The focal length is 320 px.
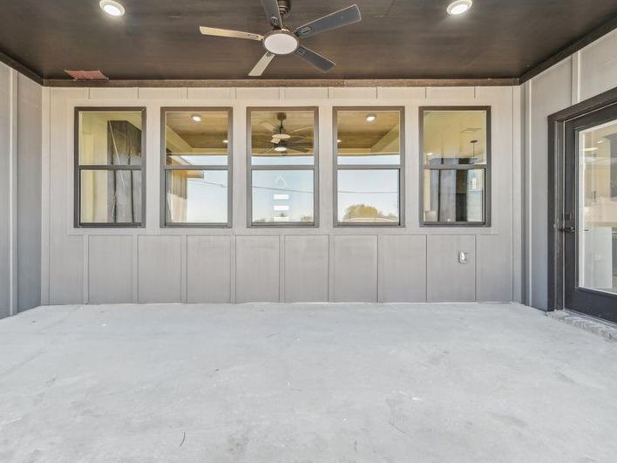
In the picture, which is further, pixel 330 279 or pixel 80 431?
pixel 330 279

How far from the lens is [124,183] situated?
4215 mm

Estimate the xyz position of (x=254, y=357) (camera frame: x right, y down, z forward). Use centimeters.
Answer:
(-46, 104, 263)

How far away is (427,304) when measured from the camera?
4.43 metres

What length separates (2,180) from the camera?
3382 millimetres

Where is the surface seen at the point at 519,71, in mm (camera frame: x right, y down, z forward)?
(2707, -2081, 4343)

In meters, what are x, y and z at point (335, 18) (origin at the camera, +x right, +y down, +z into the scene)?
(0.21, -1.72, 2.56)

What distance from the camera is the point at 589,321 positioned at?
3.70m

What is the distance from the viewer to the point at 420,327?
3.51m

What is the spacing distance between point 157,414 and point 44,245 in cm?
361

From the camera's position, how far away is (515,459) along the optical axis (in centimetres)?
161

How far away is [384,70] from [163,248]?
148 inches

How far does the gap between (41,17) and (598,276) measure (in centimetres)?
628

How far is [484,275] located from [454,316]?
1.04 metres

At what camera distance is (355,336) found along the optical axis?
319cm

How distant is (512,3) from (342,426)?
3.70 metres

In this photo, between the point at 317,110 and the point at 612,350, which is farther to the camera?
the point at 317,110

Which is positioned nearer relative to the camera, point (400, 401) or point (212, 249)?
point (400, 401)

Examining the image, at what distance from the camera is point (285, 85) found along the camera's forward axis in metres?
4.33

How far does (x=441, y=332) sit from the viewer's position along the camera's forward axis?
11.0 feet

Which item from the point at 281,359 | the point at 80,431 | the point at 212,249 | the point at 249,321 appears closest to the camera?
the point at 80,431

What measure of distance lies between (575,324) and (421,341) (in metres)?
1.81

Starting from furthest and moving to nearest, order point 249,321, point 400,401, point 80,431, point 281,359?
point 249,321, point 281,359, point 400,401, point 80,431
